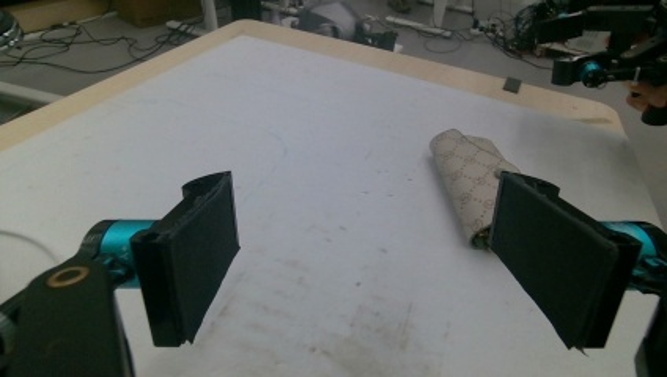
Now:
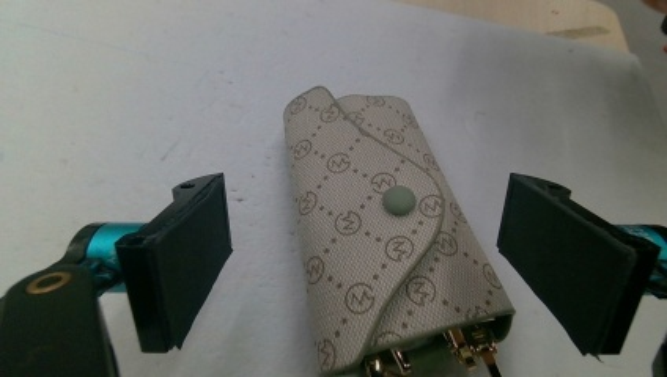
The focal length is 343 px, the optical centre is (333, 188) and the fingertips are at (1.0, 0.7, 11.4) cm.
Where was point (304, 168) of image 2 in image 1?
[451, 162]
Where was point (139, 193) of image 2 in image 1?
[359, 171]
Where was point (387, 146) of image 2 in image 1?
[493, 154]
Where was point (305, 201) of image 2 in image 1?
[455, 174]
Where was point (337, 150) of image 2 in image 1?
[468, 155]
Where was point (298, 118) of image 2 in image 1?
[442, 142]
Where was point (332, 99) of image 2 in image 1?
[461, 135]
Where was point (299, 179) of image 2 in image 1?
[450, 166]
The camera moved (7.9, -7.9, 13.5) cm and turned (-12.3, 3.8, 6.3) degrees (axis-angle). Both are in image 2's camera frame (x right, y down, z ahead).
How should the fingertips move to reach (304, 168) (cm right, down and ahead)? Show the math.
In image 1: (451, 162)
Lens distortion: small
Without the rotation = (451, 162) rotated by (12.3, -3.8, -6.3) degrees = (423, 75)
Parallax in x = 423 - 304 = 119 px
Pixels from centre = 423 - 333 = 90 px
Depth = (focal length · move right - pixels from centre · move ahead) / parallax = (343 · 7.9 - 90 · 13.5) / 119 = (2709.7 - 1215) / 119 = 1494.7 / 119 = 12.6 cm
Right of the camera = (x - centre x) · depth / focal length = (304 - 333) · 12.6 / 343 = -1.1 cm
Down from the camera = (y - centre y) · depth / focal length = (168 - 188) · 12.6 / 343 = -0.7 cm
Offset = (right, down, depth) - fingertips = (-1.1, -0.7, 12.6) - (1.0, 0.7, 11.4) = (-2.1, -1.4, 1.2) cm
Between the fingers? no
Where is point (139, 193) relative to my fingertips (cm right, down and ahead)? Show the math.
In image 1: (359, 171)
Lens distortion: small
Without the rotation = (359, 171) rotated by (12.3, -3.8, -6.3) degrees = (330, 94)
Parallax in x = 330 - 139 = 191 px
Pixels from centre = 330 - 333 = -3 px
Depth = (focal length · move right - pixels from centre · move ahead) / parallax = (343 · 7.9 - (-3) · 13.5) / 191 = (2709.7 - (-40.5)) / 191 = 2750.2 / 191 = 14.4 cm
Right of the camera = (x - centre x) · depth / focal length = (139 - 333) · 14.4 / 343 = -8.1 cm
Down from the camera = (y - centre y) · depth / focal length = (193 - 188) · 14.4 / 343 = 0.2 cm
Offset = (right, down, depth) - fingertips = (-8.1, 0.2, 14.4) - (1.0, 0.7, 11.4) = (-9.1, -0.5, 3.0) cm
Between the fingers? no
